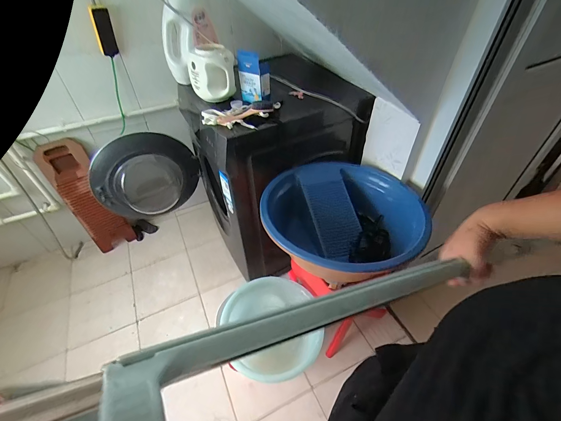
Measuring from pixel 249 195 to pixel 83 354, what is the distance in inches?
41.97

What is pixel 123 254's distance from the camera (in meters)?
1.702

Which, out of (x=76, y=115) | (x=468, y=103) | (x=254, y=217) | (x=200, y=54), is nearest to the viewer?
(x=468, y=103)

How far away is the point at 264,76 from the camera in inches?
37.57

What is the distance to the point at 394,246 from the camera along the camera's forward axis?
949mm

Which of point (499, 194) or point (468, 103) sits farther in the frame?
point (499, 194)

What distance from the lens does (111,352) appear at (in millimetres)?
1329

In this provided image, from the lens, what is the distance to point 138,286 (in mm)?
1555

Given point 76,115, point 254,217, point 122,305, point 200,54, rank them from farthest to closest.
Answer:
point 122,305
point 76,115
point 254,217
point 200,54

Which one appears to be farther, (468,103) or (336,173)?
(336,173)

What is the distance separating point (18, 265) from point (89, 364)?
0.931 meters

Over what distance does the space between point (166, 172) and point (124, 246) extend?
65.0 centimetres

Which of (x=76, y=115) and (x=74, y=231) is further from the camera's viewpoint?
(x=74, y=231)

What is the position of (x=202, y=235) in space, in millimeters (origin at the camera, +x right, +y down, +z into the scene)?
(-520, 163, 1889)

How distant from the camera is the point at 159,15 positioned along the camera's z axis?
3.636 feet

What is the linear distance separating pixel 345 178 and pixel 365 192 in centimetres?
8.6

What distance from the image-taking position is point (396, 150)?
3.133ft

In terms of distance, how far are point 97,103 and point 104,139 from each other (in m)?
0.180

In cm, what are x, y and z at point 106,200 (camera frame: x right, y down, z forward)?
(-80.4, -4.5, 132.0)

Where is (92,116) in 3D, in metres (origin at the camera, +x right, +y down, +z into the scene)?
(-0.886, -0.443, 1.343)

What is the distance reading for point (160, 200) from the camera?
144.4 centimetres

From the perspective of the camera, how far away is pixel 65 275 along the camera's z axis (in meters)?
1.608

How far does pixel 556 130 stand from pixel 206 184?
1.669 metres
